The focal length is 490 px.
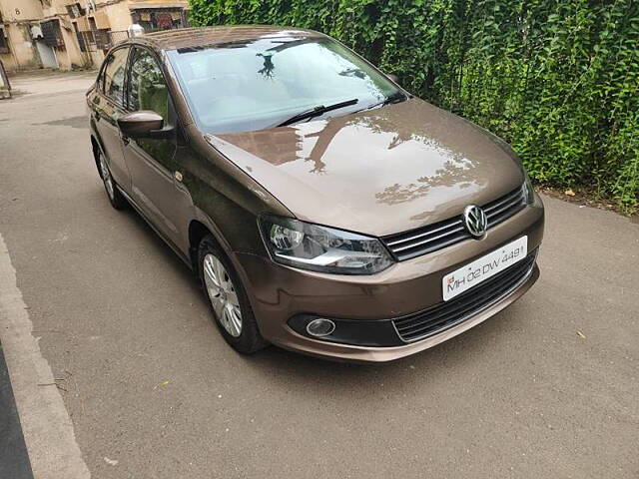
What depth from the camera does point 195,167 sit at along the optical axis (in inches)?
105

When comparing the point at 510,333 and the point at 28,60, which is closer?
the point at 510,333

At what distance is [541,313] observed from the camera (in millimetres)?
2885

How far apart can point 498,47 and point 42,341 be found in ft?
14.5

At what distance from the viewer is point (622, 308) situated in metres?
2.88

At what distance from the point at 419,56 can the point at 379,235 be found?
386cm

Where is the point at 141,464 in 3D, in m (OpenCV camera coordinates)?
(-0.78, 0.99, 2.13)

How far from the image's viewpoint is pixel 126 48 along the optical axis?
398 cm

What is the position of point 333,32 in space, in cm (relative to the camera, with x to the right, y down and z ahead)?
(18, -256, 604)

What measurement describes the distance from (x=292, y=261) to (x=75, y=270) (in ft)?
8.23

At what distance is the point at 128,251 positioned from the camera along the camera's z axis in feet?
13.4

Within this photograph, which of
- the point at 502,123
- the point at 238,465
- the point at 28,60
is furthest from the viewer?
the point at 28,60

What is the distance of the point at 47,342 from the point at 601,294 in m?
3.44

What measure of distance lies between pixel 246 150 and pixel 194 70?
2.94 feet

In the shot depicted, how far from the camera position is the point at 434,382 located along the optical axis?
8.01ft

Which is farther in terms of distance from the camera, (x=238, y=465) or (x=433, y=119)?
(x=433, y=119)

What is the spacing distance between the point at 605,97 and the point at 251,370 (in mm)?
3535

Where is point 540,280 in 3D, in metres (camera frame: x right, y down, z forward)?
(1.46, 0.27, 3.21)

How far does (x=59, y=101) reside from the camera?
13203 millimetres

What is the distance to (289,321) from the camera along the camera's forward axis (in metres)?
2.22

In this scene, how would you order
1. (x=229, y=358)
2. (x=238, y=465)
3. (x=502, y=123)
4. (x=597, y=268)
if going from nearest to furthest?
(x=238, y=465), (x=229, y=358), (x=597, y=268), (x=502, y=123)

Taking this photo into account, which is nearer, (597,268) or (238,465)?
(238,465)

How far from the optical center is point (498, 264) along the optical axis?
7.70 ft
